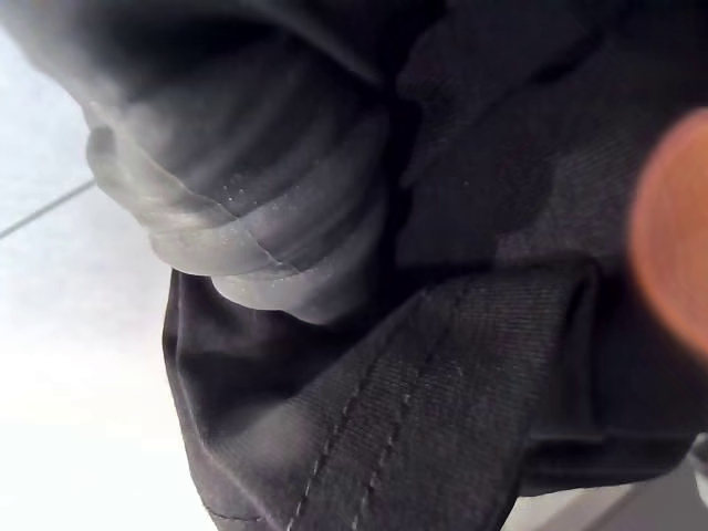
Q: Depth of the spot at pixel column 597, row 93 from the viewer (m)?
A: 0.064 m.
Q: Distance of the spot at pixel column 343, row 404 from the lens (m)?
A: 0.061 m.
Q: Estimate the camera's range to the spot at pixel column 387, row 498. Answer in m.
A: 0.050 m.
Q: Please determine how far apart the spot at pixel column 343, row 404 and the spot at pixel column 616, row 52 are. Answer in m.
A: 0.085 m.
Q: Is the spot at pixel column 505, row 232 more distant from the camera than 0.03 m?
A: Yes.
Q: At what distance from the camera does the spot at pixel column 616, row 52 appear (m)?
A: 0.064 m.
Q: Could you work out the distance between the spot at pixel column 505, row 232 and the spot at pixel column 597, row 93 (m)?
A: 0.031 m.
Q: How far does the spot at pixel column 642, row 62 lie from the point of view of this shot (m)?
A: 0.062 m.
